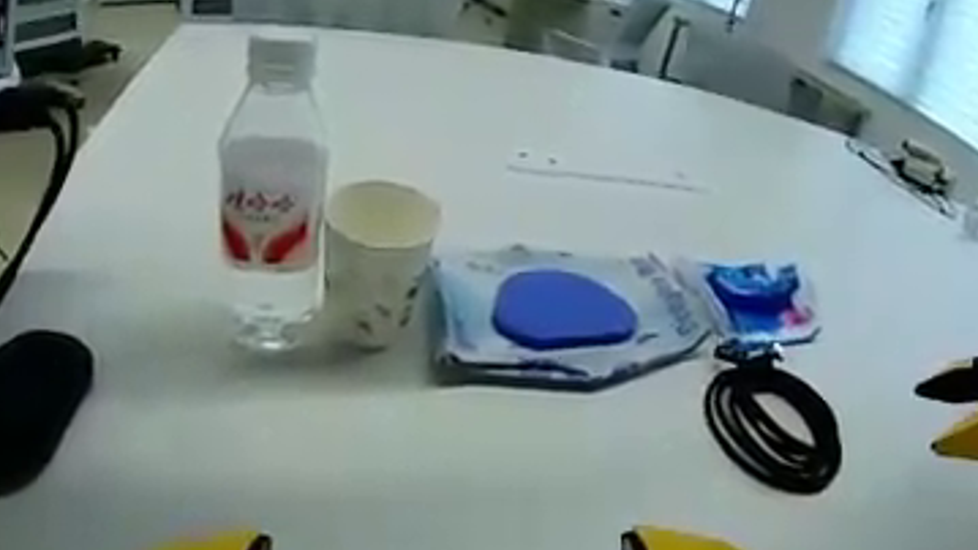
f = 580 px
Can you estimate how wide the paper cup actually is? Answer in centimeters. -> 5.3 cm
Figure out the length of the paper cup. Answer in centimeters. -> 9.5 cm
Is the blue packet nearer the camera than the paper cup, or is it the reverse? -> the paper cup
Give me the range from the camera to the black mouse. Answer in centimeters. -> 21.9 cm
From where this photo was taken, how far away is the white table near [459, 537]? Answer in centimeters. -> 24.6 cm
